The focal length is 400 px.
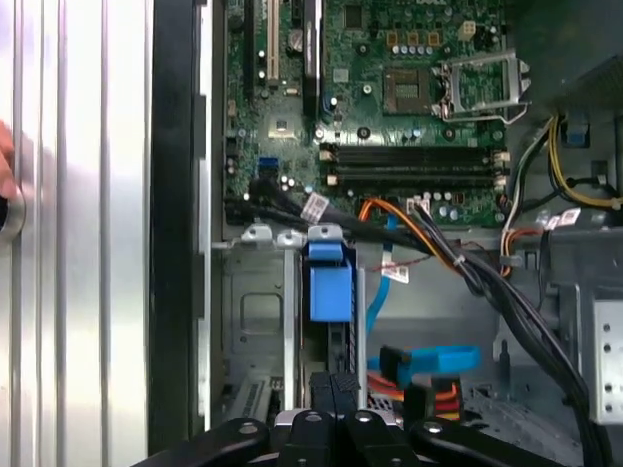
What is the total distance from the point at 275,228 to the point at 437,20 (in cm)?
23.4

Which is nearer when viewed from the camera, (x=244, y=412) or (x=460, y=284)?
(x=244, y=412)

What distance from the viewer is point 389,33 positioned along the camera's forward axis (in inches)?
13.56

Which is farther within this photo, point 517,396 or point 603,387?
point 517,396

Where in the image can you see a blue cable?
(428, 357)

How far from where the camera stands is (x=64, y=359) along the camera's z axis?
34.8 centimetres

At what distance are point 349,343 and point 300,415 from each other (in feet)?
0.29

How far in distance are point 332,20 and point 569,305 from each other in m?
0.32

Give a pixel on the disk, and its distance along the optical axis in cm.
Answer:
(330, 288), 19.9 cm

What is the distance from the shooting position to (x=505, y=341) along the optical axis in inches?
11.79

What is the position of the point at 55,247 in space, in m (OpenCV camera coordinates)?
(-0.232, 0.013, 0.352)

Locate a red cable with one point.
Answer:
(440, 393)

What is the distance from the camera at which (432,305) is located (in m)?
0.36

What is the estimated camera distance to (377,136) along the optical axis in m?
0.35

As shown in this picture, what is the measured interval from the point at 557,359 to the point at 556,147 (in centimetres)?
18.3

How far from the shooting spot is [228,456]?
100mm

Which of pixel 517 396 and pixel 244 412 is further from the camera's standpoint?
pixel 517 396

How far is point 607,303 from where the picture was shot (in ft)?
0.65

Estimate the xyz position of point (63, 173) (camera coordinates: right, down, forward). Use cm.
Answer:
(-22.6, -5.5, 35.6)

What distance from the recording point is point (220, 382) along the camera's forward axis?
0.32 metres
